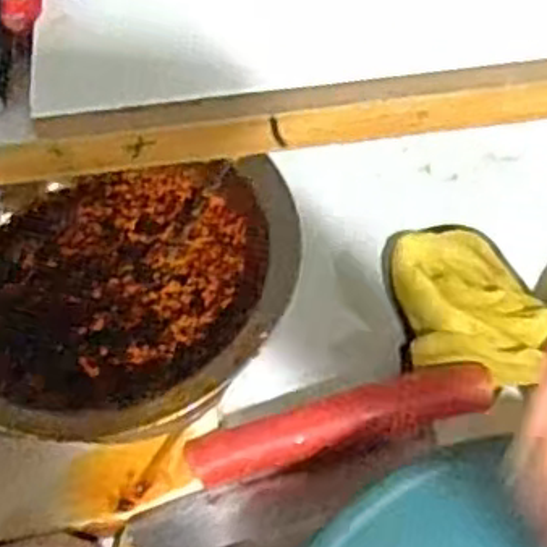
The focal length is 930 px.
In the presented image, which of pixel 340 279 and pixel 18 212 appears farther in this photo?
pixel 340 279

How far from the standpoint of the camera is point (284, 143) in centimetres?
27.1

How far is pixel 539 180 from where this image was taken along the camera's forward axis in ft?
2.118

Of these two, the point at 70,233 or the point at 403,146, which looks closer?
the point at 70,233

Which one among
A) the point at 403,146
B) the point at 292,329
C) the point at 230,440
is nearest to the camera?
the point at 230,440

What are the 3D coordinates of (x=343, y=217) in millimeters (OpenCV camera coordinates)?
(48, -38, 630)

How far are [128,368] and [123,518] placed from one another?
0.287 feet

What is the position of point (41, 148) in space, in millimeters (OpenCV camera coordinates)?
(-67, -36, 264)

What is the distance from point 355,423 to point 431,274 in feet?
0.371

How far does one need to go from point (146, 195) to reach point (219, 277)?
3.07 inches

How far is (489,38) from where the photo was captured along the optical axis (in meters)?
0.264

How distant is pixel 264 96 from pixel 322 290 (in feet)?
1.192

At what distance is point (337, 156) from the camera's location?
0.653 metres

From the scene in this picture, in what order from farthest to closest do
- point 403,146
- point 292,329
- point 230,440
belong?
1. point 403,146
2. point 292,329
3. point 230,440

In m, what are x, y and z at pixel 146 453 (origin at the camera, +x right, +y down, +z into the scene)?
(-0.075, 0.106, 0.553)

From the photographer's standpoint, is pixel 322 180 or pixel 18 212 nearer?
pixel 18 212

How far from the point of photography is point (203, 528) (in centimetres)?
53.3

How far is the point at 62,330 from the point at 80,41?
0.288 meters

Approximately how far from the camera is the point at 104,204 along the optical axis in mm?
576

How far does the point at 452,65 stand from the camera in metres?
0.260

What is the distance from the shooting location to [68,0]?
10.79 inches

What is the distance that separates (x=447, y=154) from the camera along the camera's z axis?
2.164 feet

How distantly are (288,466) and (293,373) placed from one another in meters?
0.070
